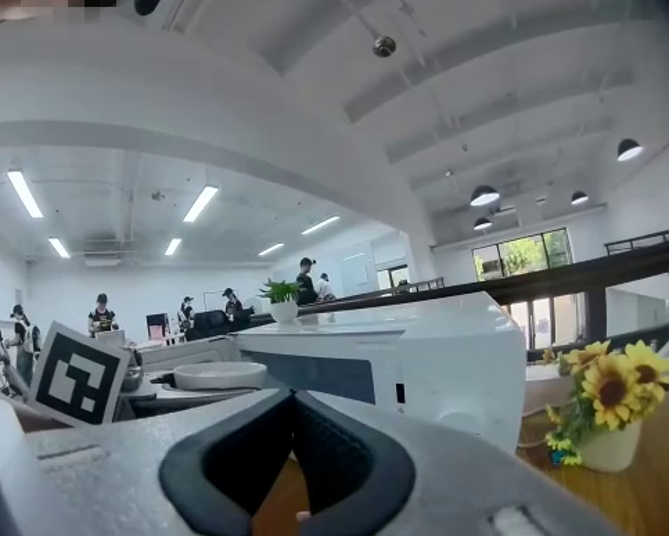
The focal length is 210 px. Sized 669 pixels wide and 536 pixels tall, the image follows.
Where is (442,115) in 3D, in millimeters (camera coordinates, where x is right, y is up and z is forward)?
(1919, 2600, 3102)

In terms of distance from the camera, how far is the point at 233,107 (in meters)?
1.385

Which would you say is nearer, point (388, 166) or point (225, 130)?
point (225, 130)

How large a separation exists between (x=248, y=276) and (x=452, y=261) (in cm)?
548.2

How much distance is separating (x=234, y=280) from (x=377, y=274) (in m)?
3.784

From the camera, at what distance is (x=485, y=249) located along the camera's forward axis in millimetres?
5072

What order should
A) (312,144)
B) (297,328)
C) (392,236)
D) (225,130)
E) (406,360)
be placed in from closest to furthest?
(406,360) < (297,328) < (225,130) < (312,144) < (392,236)

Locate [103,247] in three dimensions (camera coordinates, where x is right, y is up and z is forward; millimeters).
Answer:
(-5217, 649, 3041)

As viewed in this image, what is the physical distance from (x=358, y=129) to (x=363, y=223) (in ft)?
7.825

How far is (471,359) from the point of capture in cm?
13.7

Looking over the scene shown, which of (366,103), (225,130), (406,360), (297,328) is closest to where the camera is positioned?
(406,360)

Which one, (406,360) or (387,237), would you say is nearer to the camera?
(406,360)

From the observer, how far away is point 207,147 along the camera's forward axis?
119.2 cm

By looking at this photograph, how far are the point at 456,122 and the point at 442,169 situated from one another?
123.4cm

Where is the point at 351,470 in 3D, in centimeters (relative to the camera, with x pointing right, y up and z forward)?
(0.9, -7.2, 5.6)

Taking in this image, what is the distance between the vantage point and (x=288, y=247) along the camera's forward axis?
560.8 centimetres

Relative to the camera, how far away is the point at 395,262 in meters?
5.091

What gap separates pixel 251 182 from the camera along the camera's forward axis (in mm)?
3442

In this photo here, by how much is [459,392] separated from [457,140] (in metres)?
4.739

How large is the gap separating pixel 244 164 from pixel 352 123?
2.357m

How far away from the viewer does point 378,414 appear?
0.075m

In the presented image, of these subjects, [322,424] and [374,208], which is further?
[374,208]

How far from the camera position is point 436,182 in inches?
185.10
